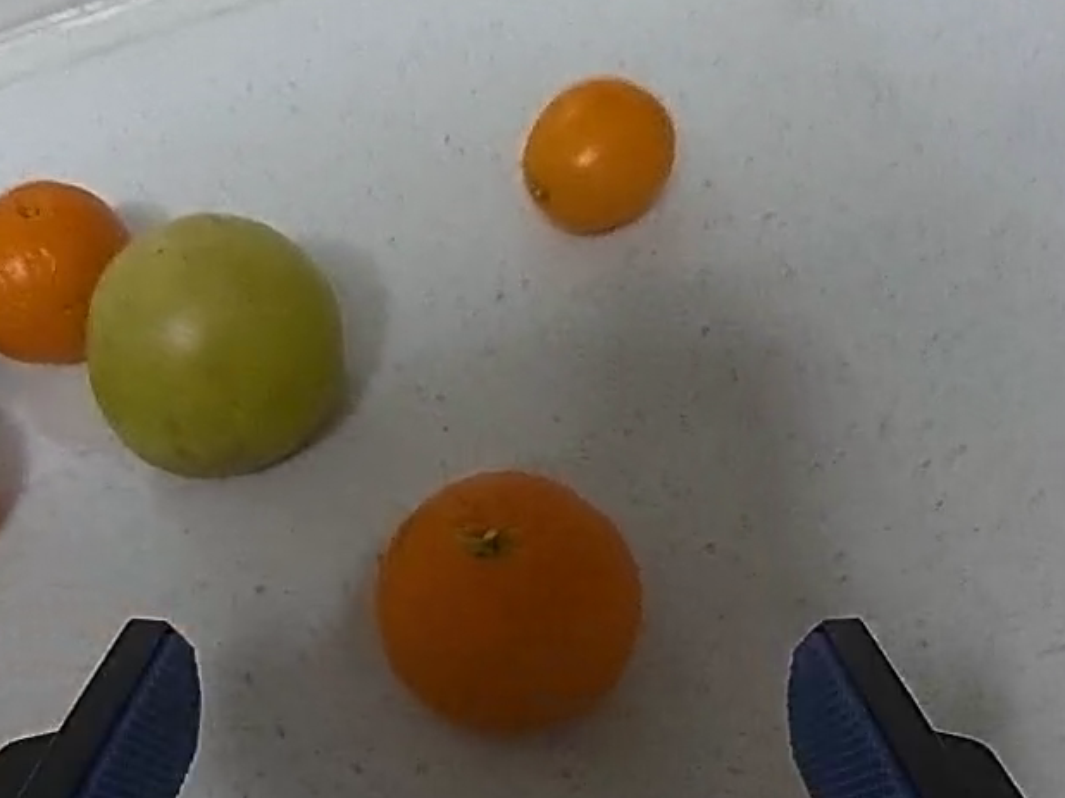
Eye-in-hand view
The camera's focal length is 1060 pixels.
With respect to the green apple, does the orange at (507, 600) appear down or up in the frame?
Down.
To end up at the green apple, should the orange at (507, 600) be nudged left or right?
Left.
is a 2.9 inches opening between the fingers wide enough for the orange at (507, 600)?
Yes.
